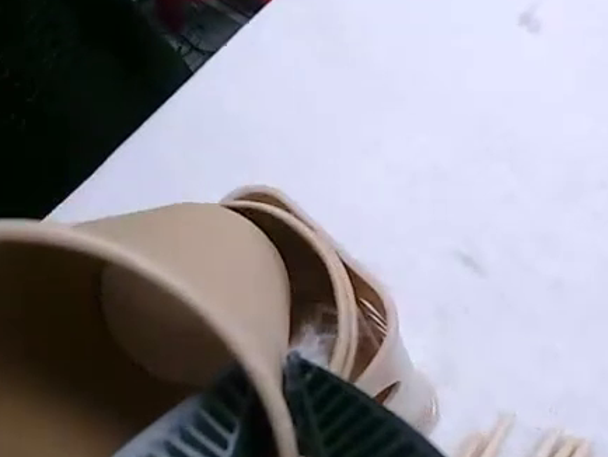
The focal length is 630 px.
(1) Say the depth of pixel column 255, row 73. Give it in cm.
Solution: 43.4
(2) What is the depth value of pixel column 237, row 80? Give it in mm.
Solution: 437
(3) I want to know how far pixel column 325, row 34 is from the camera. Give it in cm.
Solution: 42.7
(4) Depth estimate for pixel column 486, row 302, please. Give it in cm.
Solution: 32.3
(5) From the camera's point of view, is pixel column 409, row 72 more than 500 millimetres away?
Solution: No
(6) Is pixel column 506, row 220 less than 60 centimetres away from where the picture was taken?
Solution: Yes
